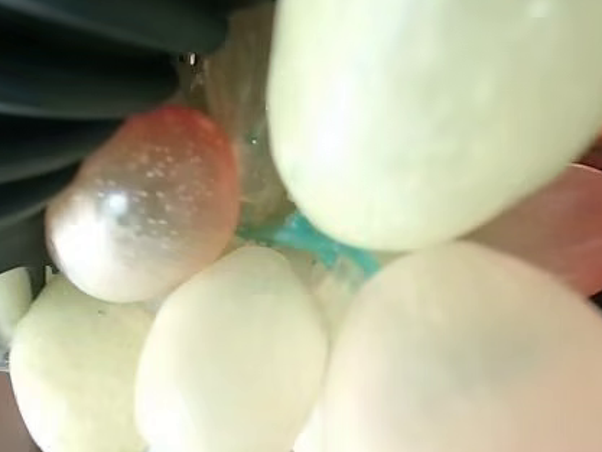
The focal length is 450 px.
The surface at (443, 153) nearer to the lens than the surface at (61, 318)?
Yes
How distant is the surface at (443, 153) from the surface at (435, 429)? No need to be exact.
4 cm
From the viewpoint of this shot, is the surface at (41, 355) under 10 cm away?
Yes
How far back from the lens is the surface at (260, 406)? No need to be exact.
7 cm
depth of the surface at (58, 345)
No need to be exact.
8 cm
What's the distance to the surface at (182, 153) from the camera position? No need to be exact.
7 cm
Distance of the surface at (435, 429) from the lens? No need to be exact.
6 cm
